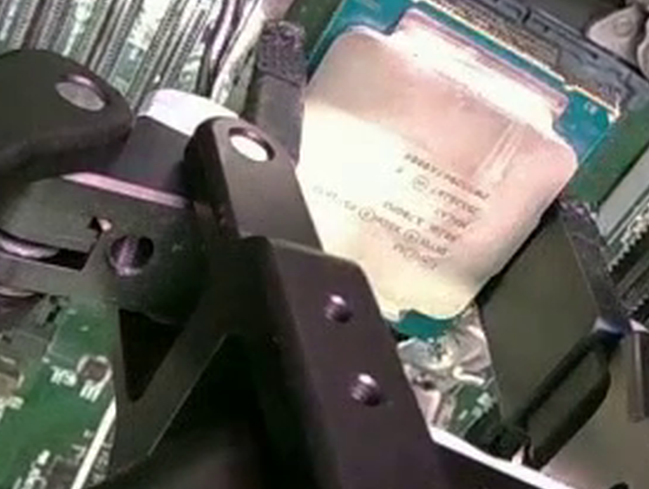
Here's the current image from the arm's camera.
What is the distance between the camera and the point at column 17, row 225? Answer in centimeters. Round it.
10
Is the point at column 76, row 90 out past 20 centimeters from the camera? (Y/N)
N
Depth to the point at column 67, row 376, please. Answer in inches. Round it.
8
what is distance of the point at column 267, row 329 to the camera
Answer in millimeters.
81
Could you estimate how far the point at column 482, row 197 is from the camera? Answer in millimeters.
145
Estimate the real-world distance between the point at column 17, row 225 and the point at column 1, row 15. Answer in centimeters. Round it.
6
